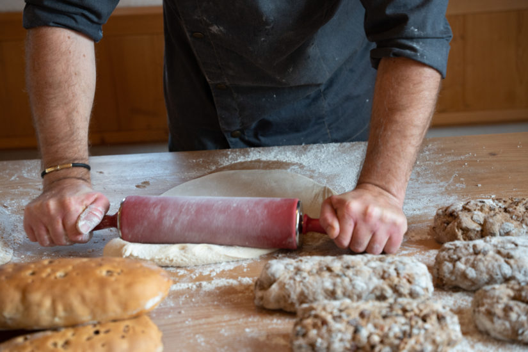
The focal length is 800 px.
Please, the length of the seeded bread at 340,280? I make the seeded bread at 340,280 about 7.6 inches.
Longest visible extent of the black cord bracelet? That's around 2.8 inches.
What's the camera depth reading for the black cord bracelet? Its depth is about 44.5 inches.
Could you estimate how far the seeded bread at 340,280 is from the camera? About 34.3 inches from the camera.
